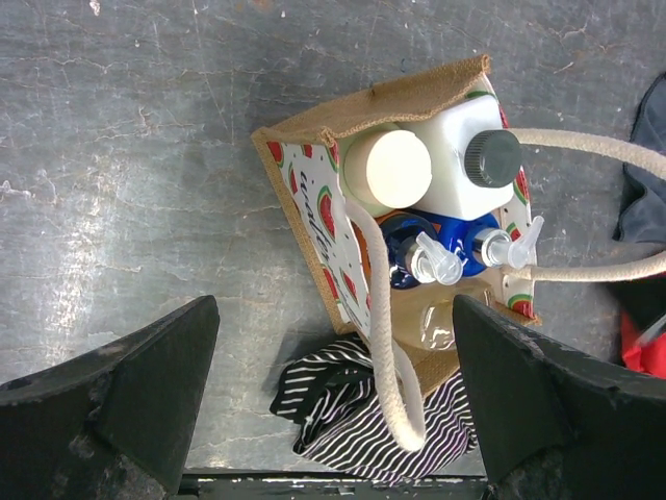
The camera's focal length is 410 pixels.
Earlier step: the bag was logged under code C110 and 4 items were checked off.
Compare the depth of the bag at x=333, y=314 and the pale bottle at x=429, y=324; which is closer to the camera? The pale bottle
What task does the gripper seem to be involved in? Packing or unpacking a bag
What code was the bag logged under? C110
Checking: how far is the spot at x=313, y=305 from my camera right now, in inches? Round it. 16in
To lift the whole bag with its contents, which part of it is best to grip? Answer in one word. Handles
Compute the depth of the white flat bottle at x=450, y=127 in camera coordinates. (in inches) Round it. 10in
Which has more distance from the camera: the cream-capped cylinder at x=387, y=170 or the spot at x=366, y=239? The cream-capped cylinder at x=387, y=170
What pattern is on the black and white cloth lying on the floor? Stripes
